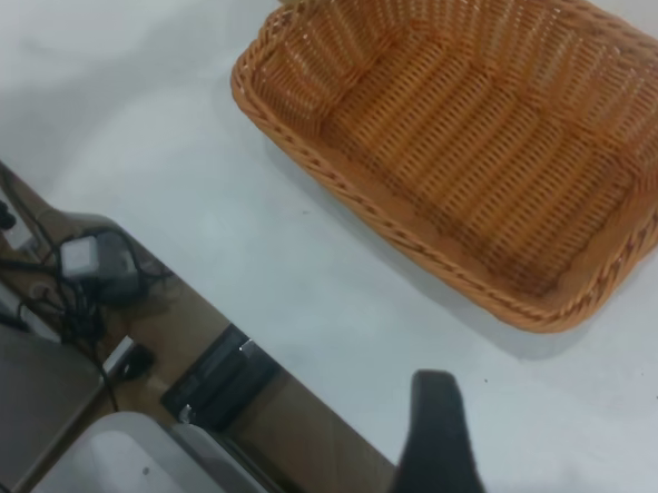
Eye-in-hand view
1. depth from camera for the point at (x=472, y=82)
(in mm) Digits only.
529
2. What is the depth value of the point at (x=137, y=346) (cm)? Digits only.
146
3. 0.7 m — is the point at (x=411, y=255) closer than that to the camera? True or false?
True
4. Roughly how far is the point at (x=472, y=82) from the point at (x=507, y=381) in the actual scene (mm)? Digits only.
229
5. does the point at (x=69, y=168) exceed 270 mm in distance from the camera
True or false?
True
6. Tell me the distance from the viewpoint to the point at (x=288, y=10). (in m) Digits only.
0.48
